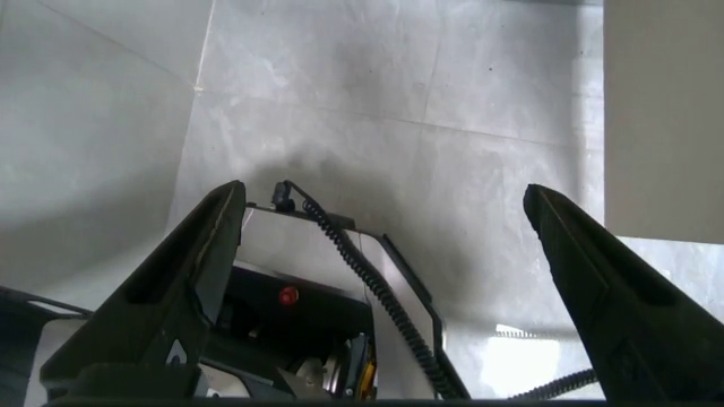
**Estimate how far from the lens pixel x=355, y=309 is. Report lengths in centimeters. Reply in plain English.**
It's roughly 51.4 cm from the lens.

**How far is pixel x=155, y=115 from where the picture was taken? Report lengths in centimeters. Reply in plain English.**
The depth is 79.5 cm.

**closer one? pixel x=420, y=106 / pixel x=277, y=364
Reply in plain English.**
Pixel x=277, y=364.

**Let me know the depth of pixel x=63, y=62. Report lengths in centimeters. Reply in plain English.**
Maybe 61.3 cm.

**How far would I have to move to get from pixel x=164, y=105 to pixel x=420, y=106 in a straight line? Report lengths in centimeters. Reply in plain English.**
It's about 55.7 cm.

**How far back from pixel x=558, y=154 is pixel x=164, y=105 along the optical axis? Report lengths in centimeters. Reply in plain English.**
Roughly 12.2 cm farther from the camera.

